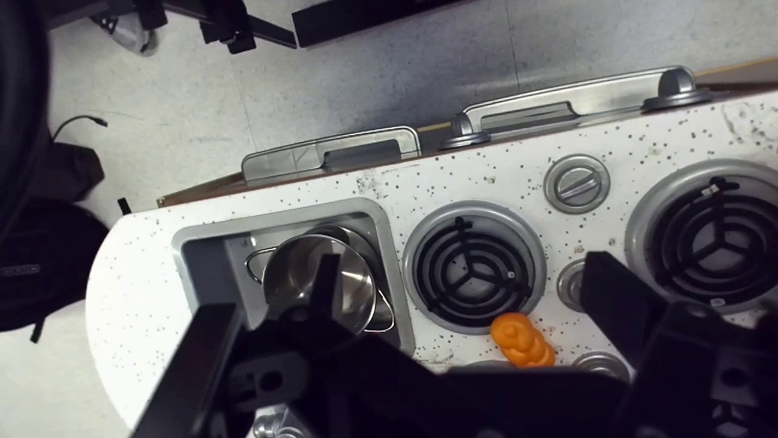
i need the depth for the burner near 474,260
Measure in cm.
42.7 cm

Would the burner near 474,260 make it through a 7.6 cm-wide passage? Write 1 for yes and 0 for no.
0

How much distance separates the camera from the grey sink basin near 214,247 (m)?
0.544 m

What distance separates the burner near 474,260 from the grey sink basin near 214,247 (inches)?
12.5 in

